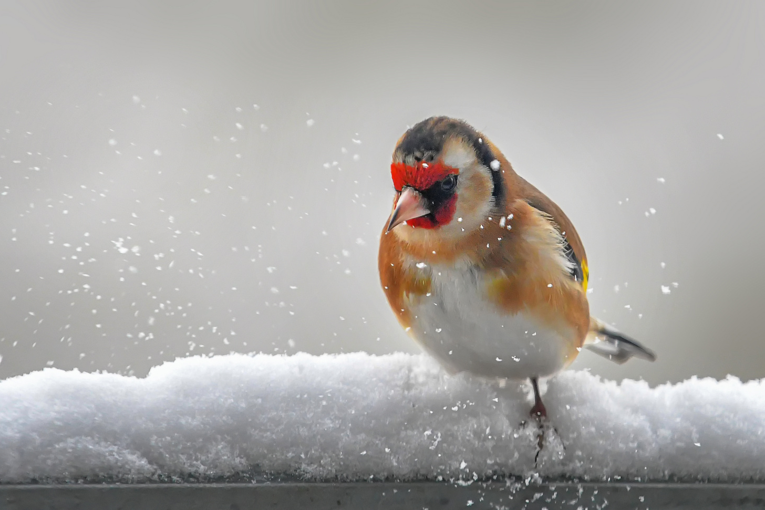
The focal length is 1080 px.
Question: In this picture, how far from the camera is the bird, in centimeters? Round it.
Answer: 28 cm

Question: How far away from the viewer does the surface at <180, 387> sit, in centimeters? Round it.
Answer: 24 cm

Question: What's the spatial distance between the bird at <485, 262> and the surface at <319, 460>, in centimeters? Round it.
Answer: 7 cm

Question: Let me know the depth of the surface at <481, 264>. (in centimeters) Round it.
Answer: 27 cm

